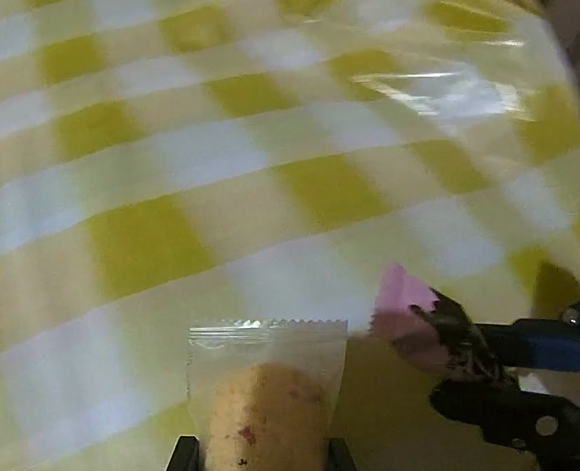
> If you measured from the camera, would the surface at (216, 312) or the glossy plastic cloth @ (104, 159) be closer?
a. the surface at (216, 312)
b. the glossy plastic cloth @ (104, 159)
a
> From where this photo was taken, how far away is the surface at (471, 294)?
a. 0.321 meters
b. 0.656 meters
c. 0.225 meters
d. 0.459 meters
c
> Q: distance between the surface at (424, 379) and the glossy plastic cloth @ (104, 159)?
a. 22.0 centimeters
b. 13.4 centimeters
a
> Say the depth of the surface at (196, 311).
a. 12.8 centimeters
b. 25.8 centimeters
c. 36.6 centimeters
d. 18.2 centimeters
d
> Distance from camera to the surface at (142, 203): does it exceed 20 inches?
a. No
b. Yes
a
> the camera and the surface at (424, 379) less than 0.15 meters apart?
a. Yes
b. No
b
